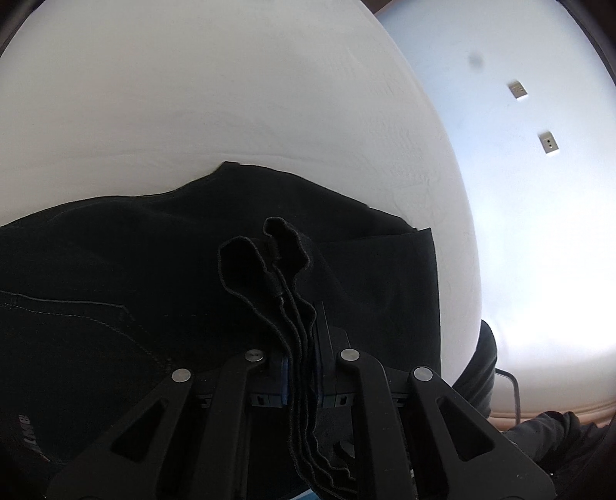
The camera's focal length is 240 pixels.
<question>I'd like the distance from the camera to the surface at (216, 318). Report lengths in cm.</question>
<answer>15</answer>
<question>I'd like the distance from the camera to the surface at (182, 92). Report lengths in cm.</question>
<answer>19</answer>
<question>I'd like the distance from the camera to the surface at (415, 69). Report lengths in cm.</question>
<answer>115</answer>
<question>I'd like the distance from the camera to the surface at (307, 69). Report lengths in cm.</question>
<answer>31</answer>
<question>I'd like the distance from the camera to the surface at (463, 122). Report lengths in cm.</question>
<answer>99</answer>
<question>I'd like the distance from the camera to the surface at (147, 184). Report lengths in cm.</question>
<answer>16</answer>
